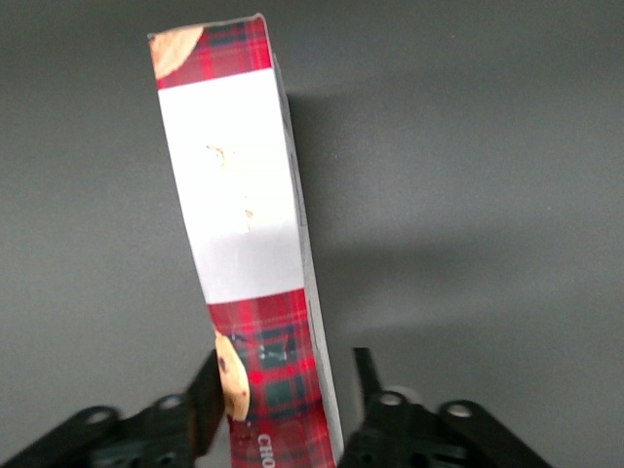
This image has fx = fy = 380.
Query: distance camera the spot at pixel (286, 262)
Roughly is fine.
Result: That's 12 centimetres.
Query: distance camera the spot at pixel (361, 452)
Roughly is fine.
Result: That's 8 centimetres.
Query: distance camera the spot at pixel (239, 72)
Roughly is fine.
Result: That's 12 centimetres.
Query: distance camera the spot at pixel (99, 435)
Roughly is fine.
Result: That's 10 centimetres.
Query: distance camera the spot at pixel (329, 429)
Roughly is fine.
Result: That's 14 centimetres.
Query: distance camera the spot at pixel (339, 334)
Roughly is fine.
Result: That's 22 centimetres.
